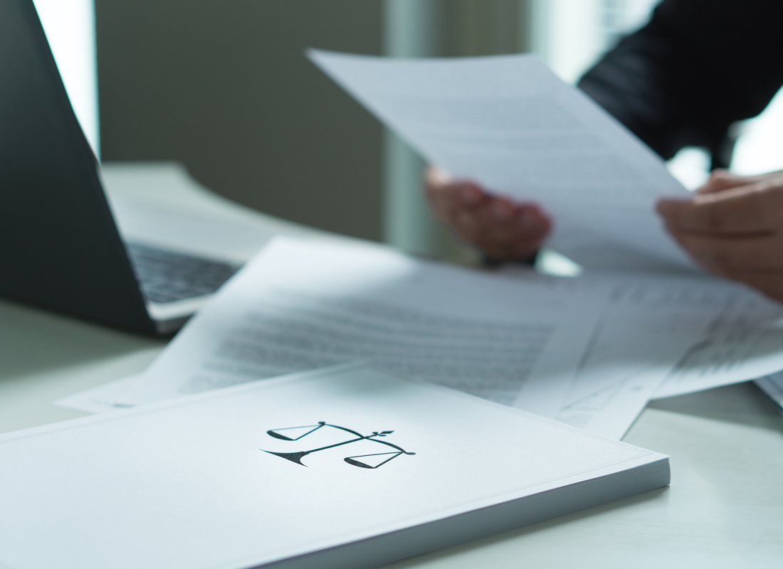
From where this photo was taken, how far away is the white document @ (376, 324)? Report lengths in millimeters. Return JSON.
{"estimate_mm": 708}
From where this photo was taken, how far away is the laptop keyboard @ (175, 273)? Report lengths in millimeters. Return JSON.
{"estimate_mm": 801}
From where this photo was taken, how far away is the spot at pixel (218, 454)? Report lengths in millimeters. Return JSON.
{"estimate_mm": 516}
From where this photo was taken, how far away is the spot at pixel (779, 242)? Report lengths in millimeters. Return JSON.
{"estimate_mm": 705}
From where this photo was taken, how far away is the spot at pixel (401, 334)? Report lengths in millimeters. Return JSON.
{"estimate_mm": 695}
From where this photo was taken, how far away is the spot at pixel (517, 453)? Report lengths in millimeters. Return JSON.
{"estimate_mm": 520}
